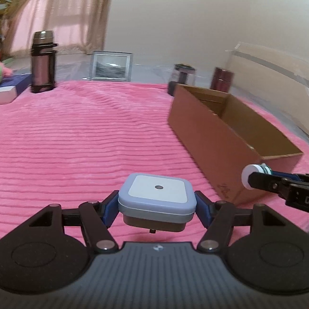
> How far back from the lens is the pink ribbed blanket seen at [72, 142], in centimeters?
40.2
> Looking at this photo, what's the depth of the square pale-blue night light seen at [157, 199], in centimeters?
12.1
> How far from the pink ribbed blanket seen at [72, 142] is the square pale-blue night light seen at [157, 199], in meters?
0.353
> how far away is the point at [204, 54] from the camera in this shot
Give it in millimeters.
1449
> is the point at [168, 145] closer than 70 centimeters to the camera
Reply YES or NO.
YES
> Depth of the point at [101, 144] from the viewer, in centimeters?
41.6
